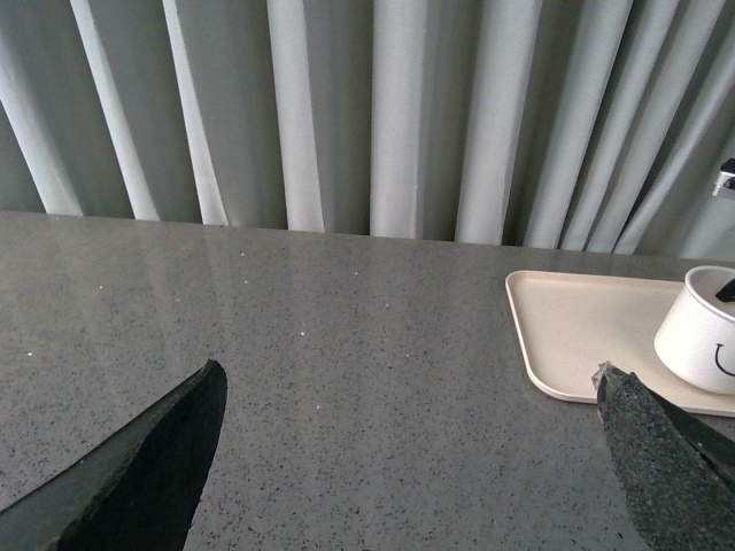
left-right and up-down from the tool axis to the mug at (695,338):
11 inches to the right and 7 inches down
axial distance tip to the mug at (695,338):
10 inches
